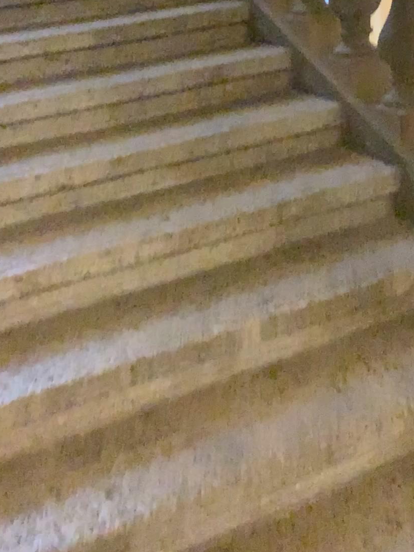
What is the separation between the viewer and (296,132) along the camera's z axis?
270 centimetres

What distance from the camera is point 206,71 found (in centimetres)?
296

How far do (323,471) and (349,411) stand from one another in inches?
7.0

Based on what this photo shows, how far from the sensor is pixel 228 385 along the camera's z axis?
2.10 meters

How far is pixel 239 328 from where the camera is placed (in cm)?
208

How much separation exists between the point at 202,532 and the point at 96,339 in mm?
573

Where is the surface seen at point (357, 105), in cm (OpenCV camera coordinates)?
(51, -58, 269)

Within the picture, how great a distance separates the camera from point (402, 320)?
2.29 m

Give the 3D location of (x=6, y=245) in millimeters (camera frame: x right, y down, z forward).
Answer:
(-575, -89, 2321)

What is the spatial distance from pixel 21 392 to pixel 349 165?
131cm

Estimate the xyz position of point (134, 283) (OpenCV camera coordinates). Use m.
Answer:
(-0.20, 0.02, 2.25)

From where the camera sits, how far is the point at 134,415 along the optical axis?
2.02 meters

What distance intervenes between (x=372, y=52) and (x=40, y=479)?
1690mm

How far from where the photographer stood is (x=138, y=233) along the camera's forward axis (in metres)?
2.28

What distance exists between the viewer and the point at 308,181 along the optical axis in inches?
99.6

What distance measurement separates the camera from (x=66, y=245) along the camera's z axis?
2.25 meters
